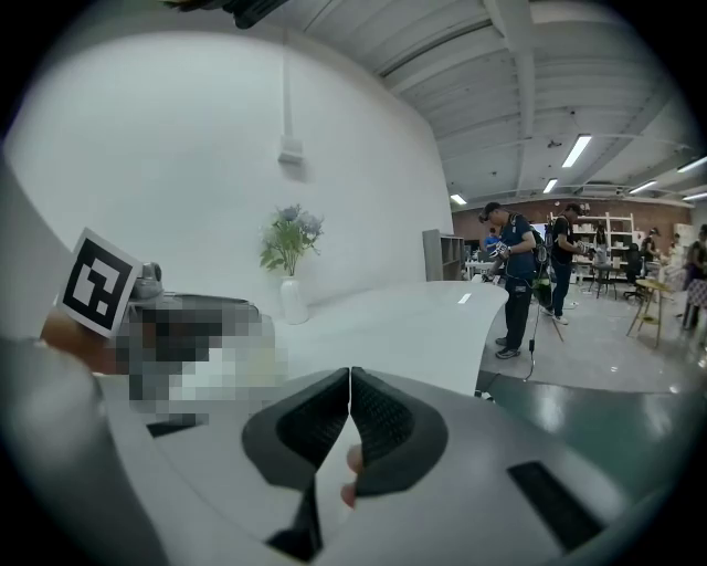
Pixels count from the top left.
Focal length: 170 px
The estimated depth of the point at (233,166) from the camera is 15 inches.
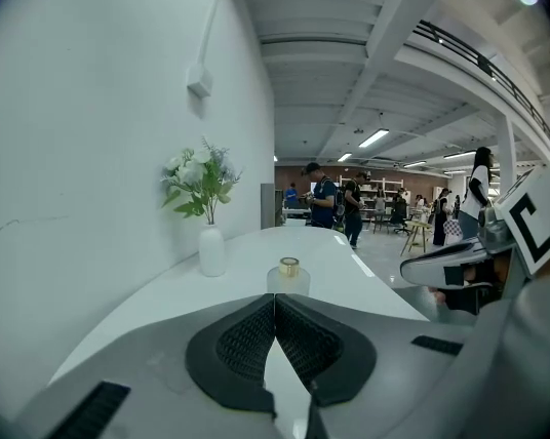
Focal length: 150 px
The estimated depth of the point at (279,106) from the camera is 96 inches.
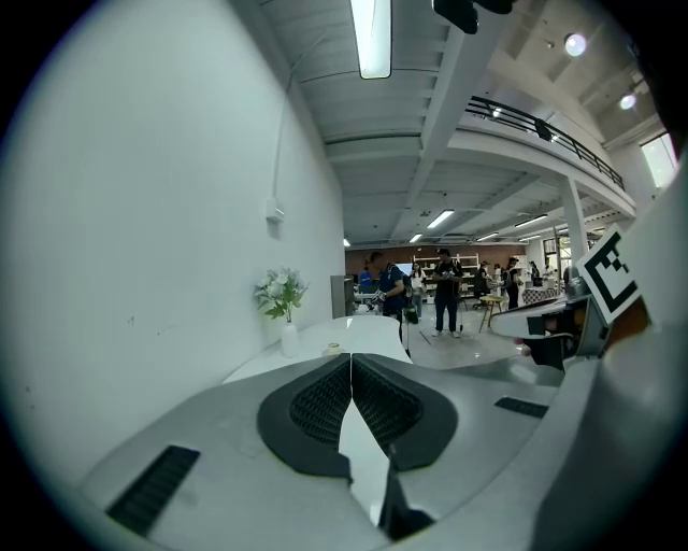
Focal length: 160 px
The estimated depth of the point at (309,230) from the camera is 43 inches.
